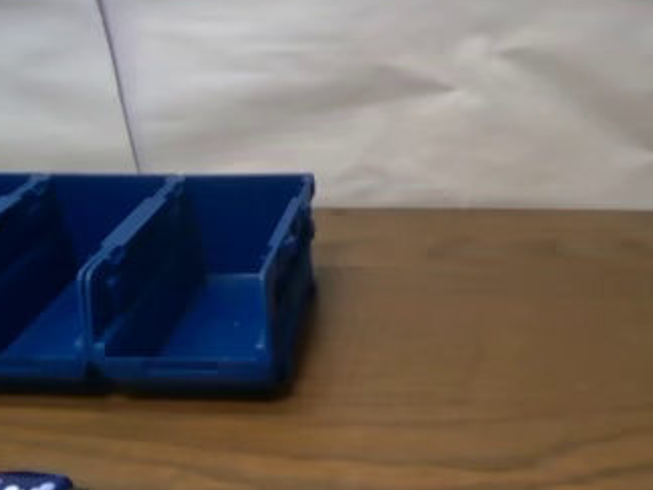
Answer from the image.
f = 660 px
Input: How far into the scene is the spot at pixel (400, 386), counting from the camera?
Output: Approximately 38.5 centimetres
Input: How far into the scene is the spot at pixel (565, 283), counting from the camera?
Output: Approximately 47.6 centimetres
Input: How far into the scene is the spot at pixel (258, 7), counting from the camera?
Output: Approximately 55.1 centimetres
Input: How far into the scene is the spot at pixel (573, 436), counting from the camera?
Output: Approximately 33.4 centimetres
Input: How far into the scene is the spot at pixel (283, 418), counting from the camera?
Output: Approximately 36.9 centimetres
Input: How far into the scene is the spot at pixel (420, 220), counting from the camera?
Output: Approximately 59.3 centimetres
